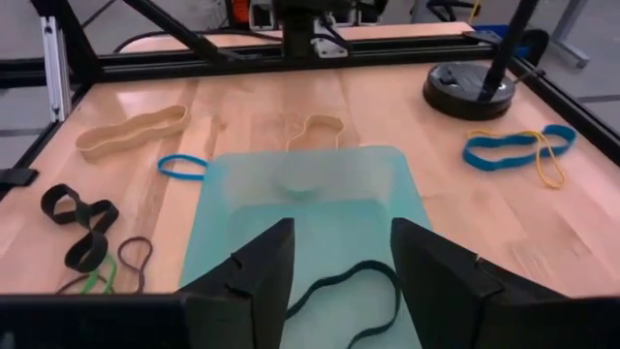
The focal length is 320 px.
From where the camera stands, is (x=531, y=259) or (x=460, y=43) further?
(x=460, y=43)

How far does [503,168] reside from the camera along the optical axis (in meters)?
0.371

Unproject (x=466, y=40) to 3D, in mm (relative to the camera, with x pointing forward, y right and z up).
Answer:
(585, 290, 256)

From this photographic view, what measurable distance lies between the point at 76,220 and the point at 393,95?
444 millimetres

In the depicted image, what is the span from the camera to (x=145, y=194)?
0.355m

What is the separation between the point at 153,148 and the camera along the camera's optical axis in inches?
16.17

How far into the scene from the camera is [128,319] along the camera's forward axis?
3.5 centimetres

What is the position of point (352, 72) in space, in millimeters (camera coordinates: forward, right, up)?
(544, 70, 181)

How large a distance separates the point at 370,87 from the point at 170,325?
0.510m

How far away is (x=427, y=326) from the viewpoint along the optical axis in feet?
0.263

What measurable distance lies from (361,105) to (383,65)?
135 mm

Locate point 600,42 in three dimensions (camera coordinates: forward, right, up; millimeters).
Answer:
(2471, 2285, 1067)

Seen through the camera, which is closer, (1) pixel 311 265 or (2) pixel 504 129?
(1) pixel 311 265

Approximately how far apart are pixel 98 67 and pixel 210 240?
0.435 metres

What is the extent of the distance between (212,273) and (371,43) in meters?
0.593

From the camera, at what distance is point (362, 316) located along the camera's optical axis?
25.5cm

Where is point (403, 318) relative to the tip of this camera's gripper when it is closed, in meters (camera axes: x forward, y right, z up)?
(0.144, 0.064, -0.096)

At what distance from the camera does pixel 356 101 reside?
48.0 centimetres

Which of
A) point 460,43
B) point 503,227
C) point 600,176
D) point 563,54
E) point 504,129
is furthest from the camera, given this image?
point 563,54

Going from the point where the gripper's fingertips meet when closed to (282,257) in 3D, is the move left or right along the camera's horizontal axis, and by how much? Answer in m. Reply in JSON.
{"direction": "left", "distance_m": 0.018}

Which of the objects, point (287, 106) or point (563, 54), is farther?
point (563, 54)

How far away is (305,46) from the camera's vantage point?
53.3 centimetres

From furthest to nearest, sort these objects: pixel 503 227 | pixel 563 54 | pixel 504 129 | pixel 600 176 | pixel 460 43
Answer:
pixel 563 54 > pixel 460 43 > pixel 504 129 > pixel 600 176 > pixel 503 227

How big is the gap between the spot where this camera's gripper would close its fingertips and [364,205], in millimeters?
232

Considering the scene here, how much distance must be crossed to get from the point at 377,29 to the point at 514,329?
0.691 meters

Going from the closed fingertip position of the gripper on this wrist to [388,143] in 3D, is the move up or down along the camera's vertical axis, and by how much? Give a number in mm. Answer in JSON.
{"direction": "up", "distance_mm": 61}

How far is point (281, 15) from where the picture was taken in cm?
50.3
